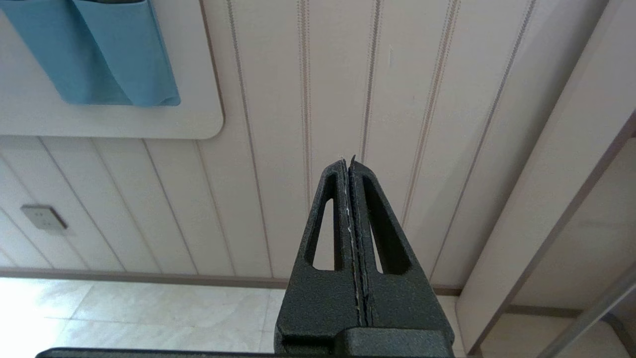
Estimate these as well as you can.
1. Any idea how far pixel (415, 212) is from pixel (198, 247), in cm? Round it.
60 cm.
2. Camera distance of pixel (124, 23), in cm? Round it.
47 cm.
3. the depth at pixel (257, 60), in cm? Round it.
53 cm.
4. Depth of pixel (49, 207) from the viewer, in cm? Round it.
83 cm.
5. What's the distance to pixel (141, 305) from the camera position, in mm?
1049 mm.
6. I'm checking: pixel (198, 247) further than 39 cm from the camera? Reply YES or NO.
YES.
